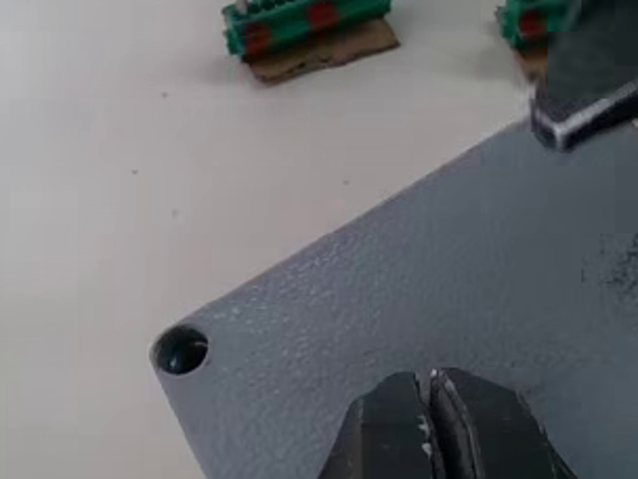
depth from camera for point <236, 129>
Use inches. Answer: 8.2 inches
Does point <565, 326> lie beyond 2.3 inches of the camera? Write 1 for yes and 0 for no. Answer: 1
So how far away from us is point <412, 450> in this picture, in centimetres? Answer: 7.3 centimetres
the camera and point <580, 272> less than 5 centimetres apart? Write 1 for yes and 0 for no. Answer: 0
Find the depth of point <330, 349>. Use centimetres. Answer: 11.3 centimetres
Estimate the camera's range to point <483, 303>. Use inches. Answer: 4.4 inches
